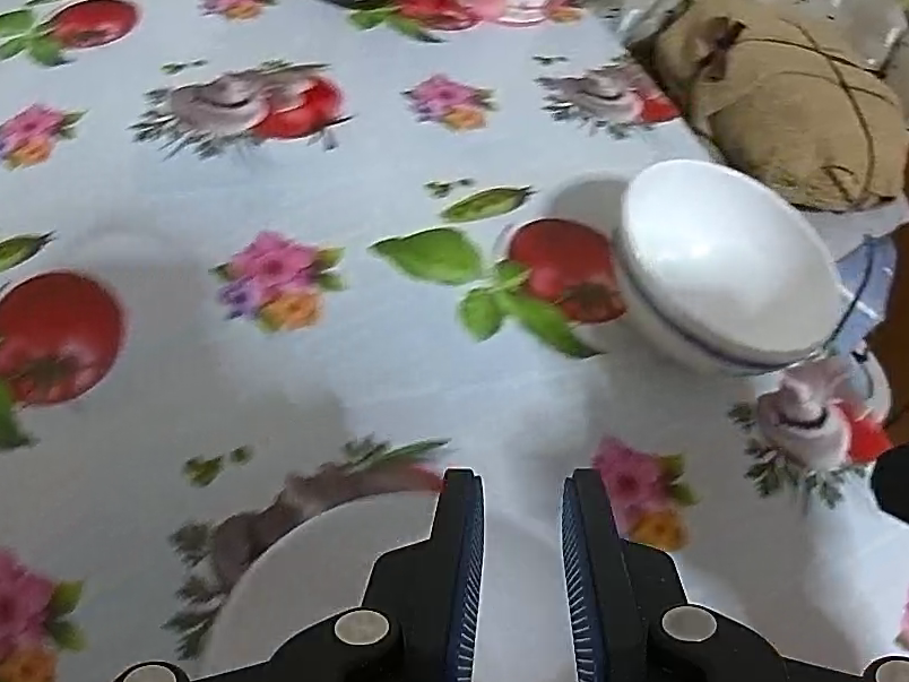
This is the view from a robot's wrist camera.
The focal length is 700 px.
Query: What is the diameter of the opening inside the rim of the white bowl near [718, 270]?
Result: about 10cm
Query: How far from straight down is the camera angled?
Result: about 36°
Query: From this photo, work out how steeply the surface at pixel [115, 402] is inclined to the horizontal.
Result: about 0°
